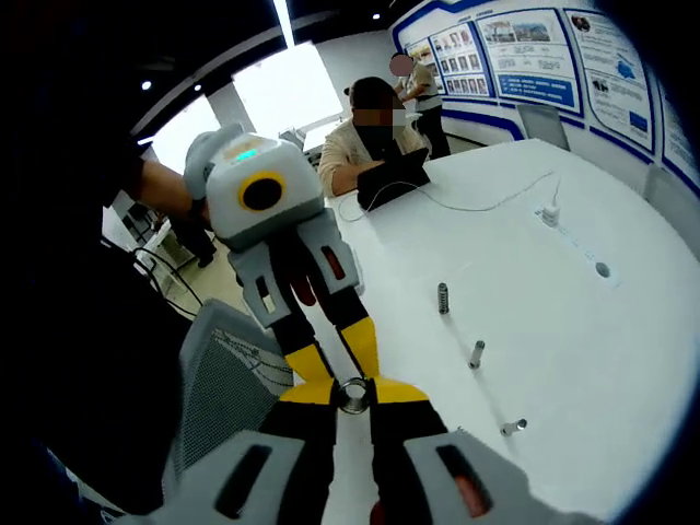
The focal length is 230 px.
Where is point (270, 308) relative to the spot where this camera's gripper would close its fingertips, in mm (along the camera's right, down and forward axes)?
(-58, -37, 15)

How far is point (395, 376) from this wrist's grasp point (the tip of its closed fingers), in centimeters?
18.6

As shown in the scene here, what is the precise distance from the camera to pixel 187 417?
7.62 inches

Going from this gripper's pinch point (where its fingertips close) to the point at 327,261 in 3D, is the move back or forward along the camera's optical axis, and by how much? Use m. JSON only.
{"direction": "forward", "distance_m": 0.024}

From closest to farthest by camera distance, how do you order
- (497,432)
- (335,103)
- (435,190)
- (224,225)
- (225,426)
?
(224,225), (497,432), (225,426), (435,190), (335,103)

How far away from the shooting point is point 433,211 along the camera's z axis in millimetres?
526

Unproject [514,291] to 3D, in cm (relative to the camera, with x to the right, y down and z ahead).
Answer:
(25.7, 3.3, 30.5)

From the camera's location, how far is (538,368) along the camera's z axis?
0.21 m

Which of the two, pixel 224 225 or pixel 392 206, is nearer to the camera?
pixel 224 225

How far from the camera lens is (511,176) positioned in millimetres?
537

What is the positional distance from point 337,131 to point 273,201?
0.86m

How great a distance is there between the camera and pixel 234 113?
3.09 metres

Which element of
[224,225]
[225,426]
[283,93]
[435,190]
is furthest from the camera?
[283,93]

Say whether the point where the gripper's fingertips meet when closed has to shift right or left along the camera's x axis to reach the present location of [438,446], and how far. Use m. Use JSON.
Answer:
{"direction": "right", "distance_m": 0.020}

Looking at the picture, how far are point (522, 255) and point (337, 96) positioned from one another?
4466mm

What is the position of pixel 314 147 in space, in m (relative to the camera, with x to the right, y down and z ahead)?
(-0.369, -1.136, 1.875)

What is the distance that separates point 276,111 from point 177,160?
2174mm

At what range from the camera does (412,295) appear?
0.37 meters

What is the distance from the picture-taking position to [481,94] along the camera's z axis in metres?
1.94

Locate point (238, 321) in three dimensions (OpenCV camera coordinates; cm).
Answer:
(-18.7, 8.1, 33.3)

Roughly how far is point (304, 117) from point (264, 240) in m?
4.45

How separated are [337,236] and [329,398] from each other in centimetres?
10.5

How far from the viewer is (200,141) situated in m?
0.10

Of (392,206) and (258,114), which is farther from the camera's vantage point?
(258,114)

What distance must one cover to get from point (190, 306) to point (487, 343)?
280.7 cm

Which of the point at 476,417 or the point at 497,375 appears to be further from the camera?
the point at 497,375

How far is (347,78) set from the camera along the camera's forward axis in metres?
3.20
